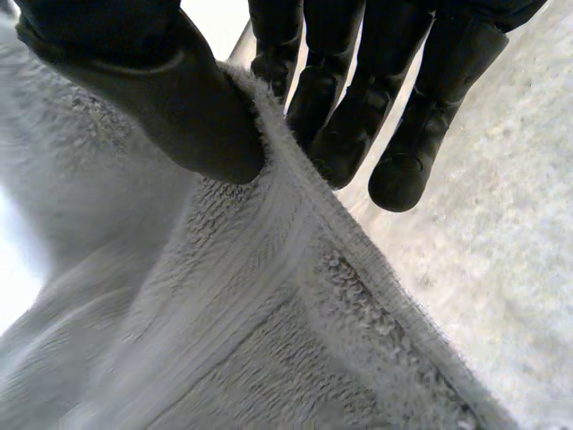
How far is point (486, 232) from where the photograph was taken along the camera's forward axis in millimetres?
604

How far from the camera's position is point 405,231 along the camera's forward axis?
697 mm

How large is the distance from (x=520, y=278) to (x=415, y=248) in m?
0.176

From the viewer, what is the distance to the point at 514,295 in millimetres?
579

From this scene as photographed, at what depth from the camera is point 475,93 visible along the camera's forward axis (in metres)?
0.609

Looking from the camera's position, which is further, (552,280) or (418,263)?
(418,263)

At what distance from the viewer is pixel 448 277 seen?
2.120ft

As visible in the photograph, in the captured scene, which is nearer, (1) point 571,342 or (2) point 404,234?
(1) point 571,342

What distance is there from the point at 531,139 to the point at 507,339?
334 millimetres

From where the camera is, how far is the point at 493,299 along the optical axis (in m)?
0.599

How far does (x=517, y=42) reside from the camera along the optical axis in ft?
1.872

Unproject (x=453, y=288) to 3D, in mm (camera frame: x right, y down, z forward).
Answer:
(311, 139, 641)

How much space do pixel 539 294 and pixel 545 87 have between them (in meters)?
0.327

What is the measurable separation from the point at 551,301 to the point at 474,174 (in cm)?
23.3

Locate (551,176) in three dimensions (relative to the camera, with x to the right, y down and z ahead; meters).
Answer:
(0.418, -0.056, 0.545)

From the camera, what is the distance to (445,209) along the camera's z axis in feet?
2.123

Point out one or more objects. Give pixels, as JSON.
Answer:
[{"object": "towel", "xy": [224, 304]}]
